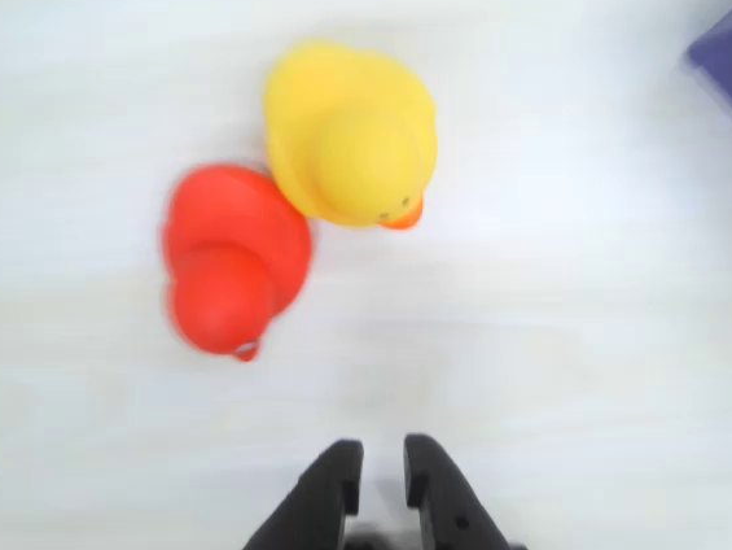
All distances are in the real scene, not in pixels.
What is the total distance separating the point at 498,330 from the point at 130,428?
0.532ft

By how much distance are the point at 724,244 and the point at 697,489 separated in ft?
0.31

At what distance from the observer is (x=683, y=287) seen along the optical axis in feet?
0.61

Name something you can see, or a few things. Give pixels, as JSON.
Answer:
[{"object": "yellow duck", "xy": [354, 134]}, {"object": "red duck", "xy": [232, 254]}]

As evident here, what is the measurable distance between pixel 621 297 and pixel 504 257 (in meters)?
0.05

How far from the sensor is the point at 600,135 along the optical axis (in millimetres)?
191

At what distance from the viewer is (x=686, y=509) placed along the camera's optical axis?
0.18m

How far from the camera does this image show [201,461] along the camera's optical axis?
0.18m

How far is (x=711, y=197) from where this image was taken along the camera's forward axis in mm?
188

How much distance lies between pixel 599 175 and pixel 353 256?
0.10 m

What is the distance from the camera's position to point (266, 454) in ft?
0.60

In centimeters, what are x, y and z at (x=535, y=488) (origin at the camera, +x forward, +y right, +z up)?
(18.0, 6.7, -8.4)

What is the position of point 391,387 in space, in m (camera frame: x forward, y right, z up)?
(0.185, 0.011, -0.046)

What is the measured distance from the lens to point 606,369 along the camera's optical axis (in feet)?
0.61

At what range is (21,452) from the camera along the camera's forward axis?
182 mm
